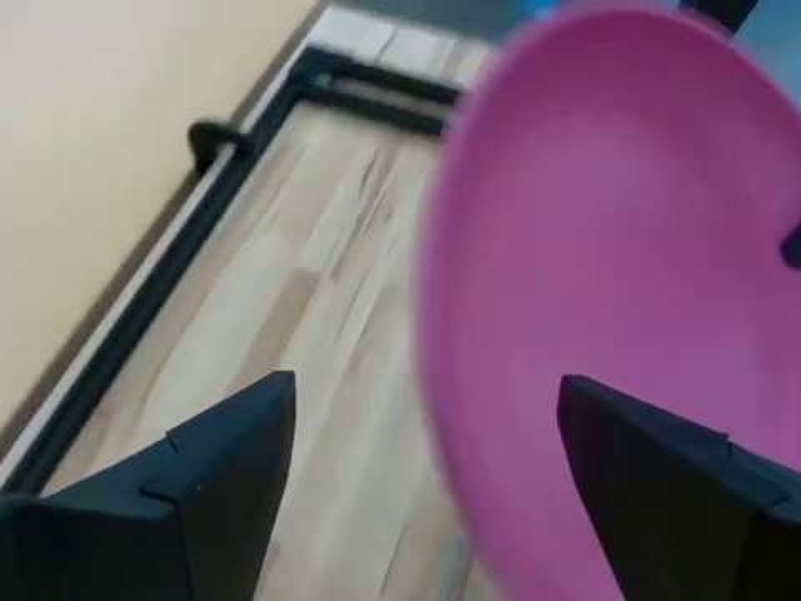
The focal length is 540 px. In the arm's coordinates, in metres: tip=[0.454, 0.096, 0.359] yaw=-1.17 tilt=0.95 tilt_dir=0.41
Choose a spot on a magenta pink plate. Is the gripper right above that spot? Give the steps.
Magenta pink plate: pixel (634, 169)
Where the gripper would land: (428, 402)
Error right in the picture ≈ 0.074 m
Error up in the picture ≈ 0.091 m
Picture right, in the arm's axes = (cos(yaw), sin(yaw)) = (cos(-1.17), sin(-1.17)) = (0.390, -0.921)
Picture up, in the arm's axes = (-sin(yaw), cos(yaw)) = (0.921, 0.390)
Move = error right · picture right + error up · picture up = 0.074 · (0.390, -0.921) + 0.091 · (0.921, 0.390) = (0.113, -0.033) m
Target = tip + move = (0.454, 0.096) + (0.113, -0.033) = (0.567, 0.063) m
Length of the move = √(0.113² + (-0.033)²) = 0.118 m
Lined up (within 0.02 m)? 0.118 ≥ 0.02, so no
